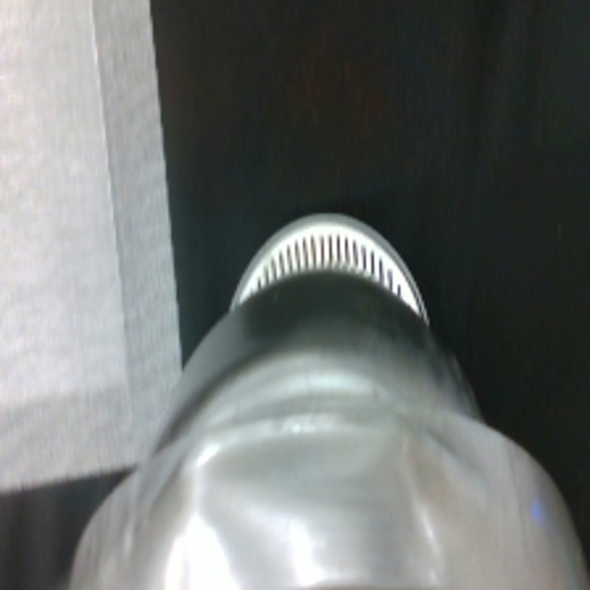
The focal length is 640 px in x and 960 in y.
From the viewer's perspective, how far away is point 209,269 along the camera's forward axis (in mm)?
477

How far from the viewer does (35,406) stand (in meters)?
0.49

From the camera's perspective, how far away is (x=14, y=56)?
1.564ft

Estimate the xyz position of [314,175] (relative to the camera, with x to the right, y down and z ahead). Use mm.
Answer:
(7, -59, 470)

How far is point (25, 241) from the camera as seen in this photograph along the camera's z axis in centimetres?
48.3

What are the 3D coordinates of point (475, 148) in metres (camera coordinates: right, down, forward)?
(0.122, -0.070, 0.464)

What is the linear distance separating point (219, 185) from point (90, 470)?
6.77 inches

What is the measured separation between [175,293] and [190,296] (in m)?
0.01

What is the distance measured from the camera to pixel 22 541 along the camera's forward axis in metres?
0.49

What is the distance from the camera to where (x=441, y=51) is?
1.516ft

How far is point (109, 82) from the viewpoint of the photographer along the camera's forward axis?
475 mm

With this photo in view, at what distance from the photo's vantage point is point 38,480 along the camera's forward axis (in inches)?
19.28

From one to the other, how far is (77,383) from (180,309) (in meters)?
0.09

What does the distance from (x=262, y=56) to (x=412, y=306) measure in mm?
161

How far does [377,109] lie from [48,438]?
0.29 metres

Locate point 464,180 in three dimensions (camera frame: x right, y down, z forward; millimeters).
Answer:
(115, -55, 465)

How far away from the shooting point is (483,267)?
46.7cm

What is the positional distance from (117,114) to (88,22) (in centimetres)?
4.8
